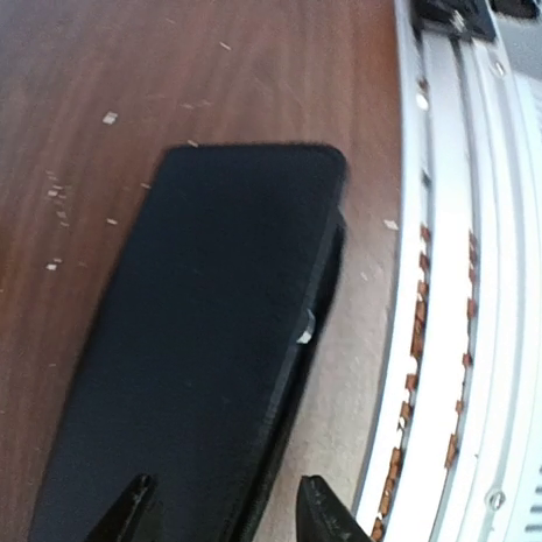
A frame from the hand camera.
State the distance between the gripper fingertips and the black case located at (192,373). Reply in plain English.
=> Approximately 5.6 cm.
